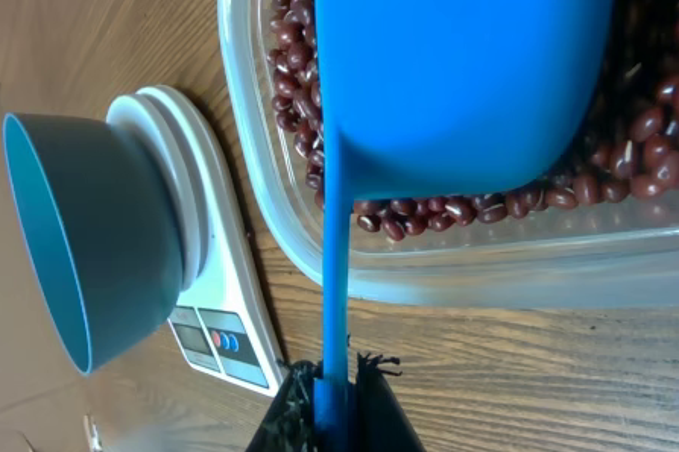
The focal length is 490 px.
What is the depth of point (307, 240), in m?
0.14
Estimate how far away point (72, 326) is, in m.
0.35
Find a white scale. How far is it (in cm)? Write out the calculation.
Location: (221, 323)
Edge pixels: (149, 86), (241, 385)
Size in pixels = sqrt((241 - 149)**2 + (385 - 86)**2) = 313 px
True size ~ 21.4 cm
Depth = focal length * true size / size in pixels = 490 * 21.4 / 313 = 33.5 cm
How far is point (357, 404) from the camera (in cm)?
7.5
